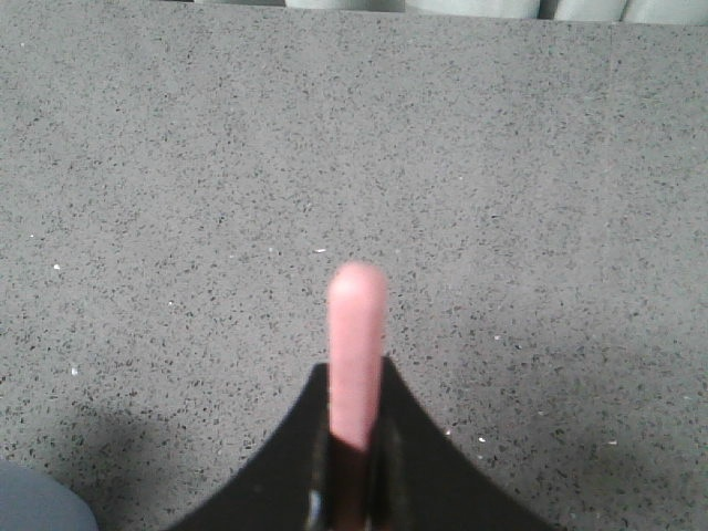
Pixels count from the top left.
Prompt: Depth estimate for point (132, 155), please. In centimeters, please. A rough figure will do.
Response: I'd estimate 37 cm.

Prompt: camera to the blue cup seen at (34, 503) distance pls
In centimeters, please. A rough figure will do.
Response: About 20 cm from the camera.

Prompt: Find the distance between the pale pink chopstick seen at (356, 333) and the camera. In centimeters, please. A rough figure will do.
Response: It's roughly 7 cm from the lens.

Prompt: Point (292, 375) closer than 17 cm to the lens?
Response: no

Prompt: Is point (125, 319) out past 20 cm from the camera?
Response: yes

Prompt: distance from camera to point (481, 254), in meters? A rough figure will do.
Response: Point (481, 254) sits about 0.30 m away.

